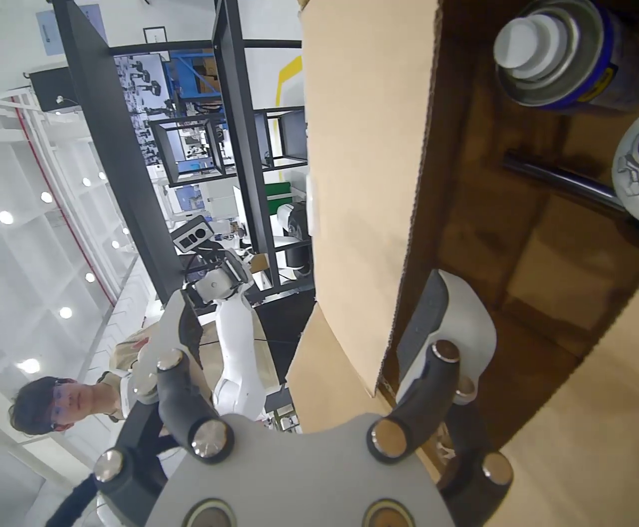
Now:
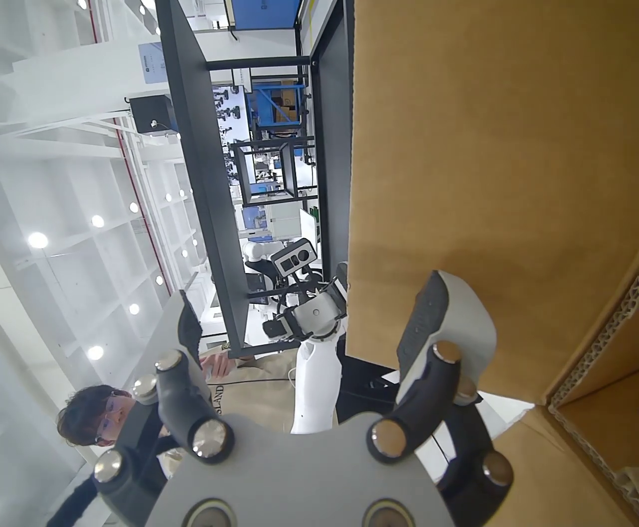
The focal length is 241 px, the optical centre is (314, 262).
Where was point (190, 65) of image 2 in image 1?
[93, 53]
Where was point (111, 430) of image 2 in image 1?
[64, 415]
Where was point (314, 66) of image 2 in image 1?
[217, 49]
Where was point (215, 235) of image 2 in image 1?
[136, 212]
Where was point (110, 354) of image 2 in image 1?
[47, 365]
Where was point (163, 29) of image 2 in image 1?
[65, 29]
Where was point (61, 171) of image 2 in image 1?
out of view
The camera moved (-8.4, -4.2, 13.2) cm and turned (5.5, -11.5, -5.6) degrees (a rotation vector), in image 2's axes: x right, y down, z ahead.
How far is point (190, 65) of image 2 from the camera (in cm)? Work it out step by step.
In image 1: (93, 53)
Lens distortion: too large to triangulate
Estimated depth ≈ 47.8 cm
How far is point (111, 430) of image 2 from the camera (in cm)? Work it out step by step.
In image 1: (64, 415)
Lens distortion: too large to triangulate
Estimated depth ≈ 79.5 cm
